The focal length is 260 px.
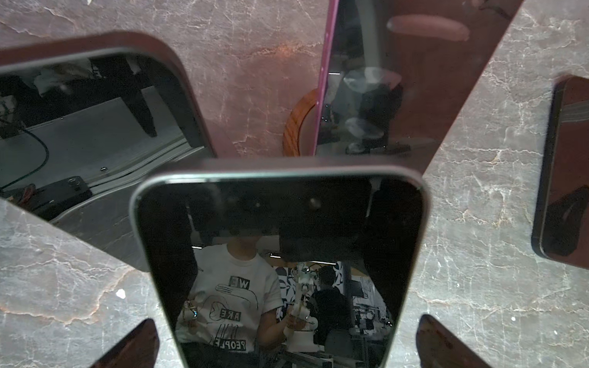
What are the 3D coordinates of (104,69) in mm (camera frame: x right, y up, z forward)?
(-46, 26, 61)

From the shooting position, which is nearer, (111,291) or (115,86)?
(115,86)

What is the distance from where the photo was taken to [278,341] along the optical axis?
0.084 m

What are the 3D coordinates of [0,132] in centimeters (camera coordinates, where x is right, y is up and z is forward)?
(-7.6, 1.3, 6.5)

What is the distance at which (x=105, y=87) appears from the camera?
6.5 centimetres

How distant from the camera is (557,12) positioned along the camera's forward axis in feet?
0.787

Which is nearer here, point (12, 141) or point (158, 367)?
point (12, 141)

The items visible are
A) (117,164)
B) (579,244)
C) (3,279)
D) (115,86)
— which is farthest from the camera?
(579,244)

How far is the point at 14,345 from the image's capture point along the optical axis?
17.8 cm

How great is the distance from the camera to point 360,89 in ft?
0.358

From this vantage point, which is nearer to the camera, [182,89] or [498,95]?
[182,89]

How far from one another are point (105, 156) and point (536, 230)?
298mm

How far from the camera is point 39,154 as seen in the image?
0.074m

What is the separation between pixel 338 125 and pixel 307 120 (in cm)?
8.1

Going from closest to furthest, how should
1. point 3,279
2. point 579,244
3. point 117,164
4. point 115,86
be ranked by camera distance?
1. point 115,86
2. point 117,164
3. point 3,279
4. point 579,244

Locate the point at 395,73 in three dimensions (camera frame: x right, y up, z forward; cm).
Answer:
(4.1, 4.2, 10.6)

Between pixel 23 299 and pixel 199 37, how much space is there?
0.221 metres

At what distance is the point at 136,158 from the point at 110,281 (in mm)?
149

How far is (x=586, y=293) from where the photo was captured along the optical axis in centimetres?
22.5

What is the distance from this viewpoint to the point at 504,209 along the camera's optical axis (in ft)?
0.728

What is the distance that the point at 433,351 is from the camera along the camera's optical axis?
85 mm

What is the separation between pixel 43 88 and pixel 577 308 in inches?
14.04

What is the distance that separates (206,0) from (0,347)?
0.922 feet
